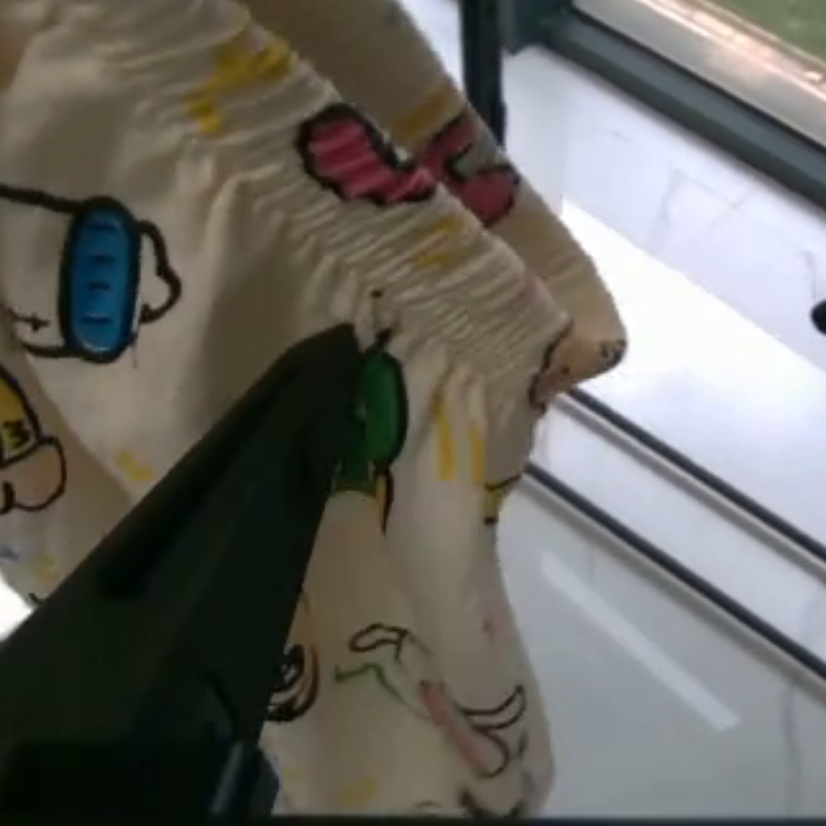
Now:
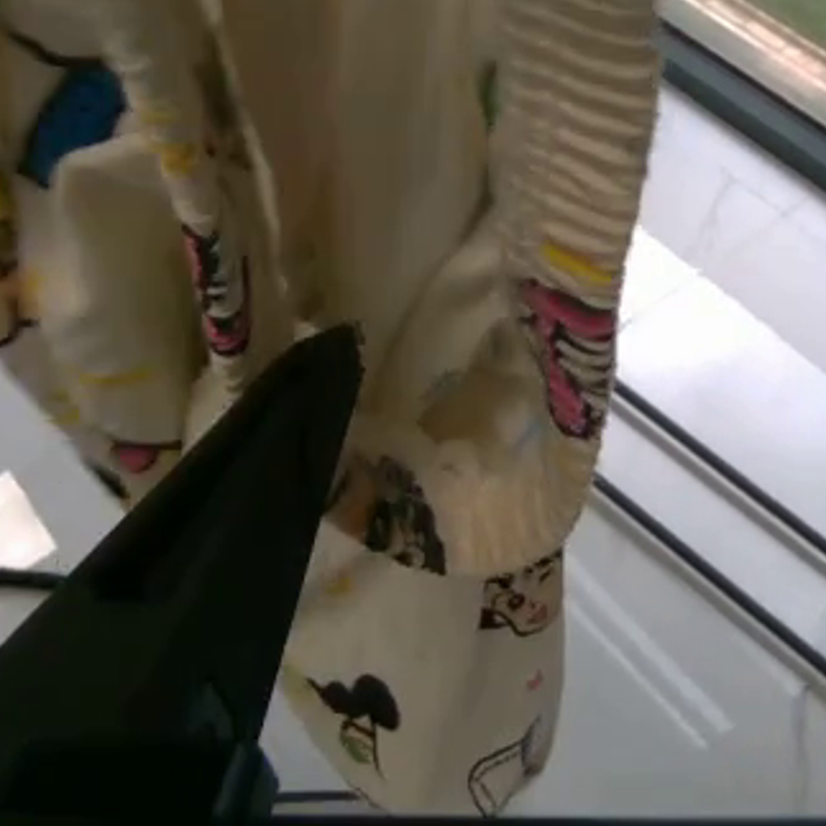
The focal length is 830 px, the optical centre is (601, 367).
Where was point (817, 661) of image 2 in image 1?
[802, 655]
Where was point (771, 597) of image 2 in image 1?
[751, 593]
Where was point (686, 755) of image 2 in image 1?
[678, 762]
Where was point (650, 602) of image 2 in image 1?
[631, 609]
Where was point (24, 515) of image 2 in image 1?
out of view
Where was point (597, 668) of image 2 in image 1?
[581, 682]
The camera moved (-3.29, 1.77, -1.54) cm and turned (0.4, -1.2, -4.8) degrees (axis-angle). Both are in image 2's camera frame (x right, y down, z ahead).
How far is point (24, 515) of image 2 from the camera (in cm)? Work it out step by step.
Same point in image 1: out of view, so can't triangulate
Depth by eye ≈ 104.3 cm
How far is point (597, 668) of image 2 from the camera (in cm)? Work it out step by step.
Same point in image 1: (581, 682)
Lens distortion: small
Without the rotation = (581, 682) rotated by (-0.4, 1.2, 4.8) degrees = (572, 686)
Shift in x = 572 − 597 = -25 px
Pixels from centre = 572 − 601 = -29 px
Depth = (focal length × move right − pixels from centre × move ahead) / shift = (830 × (-3.29) − (-29) × (-1.54)) / (-25) = (-2730.7 − 44.66) / (-25) = -2775.36 / (-25) = 111.0 cm
